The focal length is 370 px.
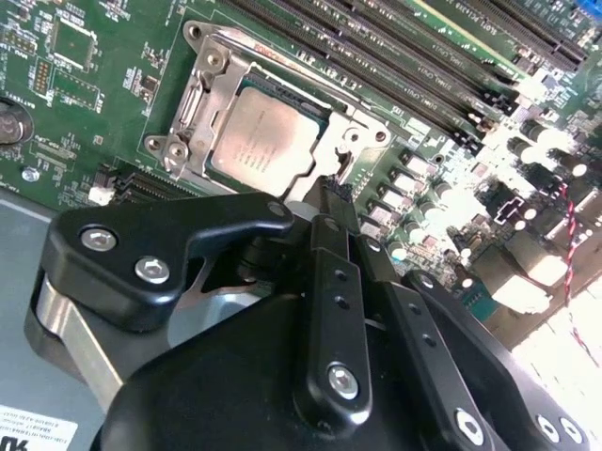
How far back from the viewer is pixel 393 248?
0.20 meters

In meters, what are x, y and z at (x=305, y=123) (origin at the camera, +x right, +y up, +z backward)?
(0.002, 0.045, -0.167)

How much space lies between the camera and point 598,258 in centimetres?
17.6

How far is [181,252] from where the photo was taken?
8.0cm

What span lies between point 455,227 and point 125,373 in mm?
183

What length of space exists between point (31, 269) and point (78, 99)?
0.270 ft

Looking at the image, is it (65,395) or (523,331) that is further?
(523,331)

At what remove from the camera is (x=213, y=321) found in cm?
20.1

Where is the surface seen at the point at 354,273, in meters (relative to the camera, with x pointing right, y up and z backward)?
(0.014, -0.013, -0.097)

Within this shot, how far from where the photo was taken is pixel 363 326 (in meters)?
0.08

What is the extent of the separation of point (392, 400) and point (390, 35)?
139 mm

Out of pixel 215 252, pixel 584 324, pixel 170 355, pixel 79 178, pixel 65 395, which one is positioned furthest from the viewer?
pixel 79 178

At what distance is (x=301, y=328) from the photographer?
0.08m

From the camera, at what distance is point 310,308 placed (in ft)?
0.26

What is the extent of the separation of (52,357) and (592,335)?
8.10 inches

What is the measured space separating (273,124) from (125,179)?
77mm

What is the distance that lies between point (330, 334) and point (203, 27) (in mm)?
140

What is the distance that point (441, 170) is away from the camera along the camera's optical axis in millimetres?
186

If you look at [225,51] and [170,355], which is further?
[225,51]

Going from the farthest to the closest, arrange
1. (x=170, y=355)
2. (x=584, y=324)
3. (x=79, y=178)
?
(x=79, y=178) > (x=584, y=324) > (x=170, y=355)

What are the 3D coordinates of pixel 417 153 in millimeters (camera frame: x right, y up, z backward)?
(57, 34, -181)

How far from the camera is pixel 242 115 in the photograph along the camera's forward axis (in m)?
0.17

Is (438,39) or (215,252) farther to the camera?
(438,39)
